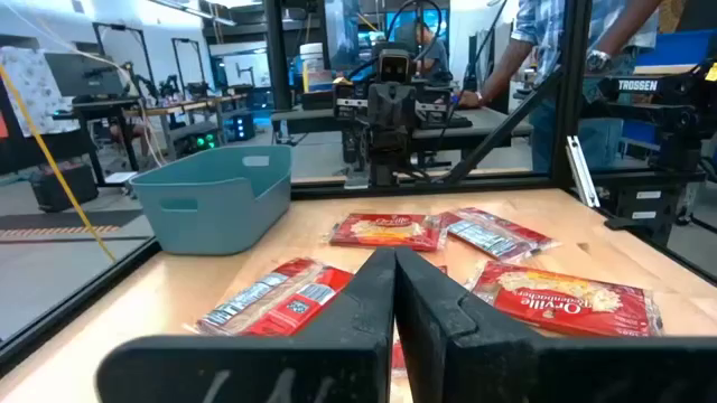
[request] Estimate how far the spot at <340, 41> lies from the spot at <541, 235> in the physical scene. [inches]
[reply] About 42.4 in.
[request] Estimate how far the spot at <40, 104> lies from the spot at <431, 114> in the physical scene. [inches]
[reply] About 153.4 in.
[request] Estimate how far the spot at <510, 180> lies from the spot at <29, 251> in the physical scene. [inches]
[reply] About 119.5 in.
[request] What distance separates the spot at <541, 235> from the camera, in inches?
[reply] Somewhere near 20.5 in.
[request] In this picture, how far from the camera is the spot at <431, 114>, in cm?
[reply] The spot at <431, 114> sits about 58.7 cm away.
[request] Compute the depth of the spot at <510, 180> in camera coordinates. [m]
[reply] Maybe 0.761 m.
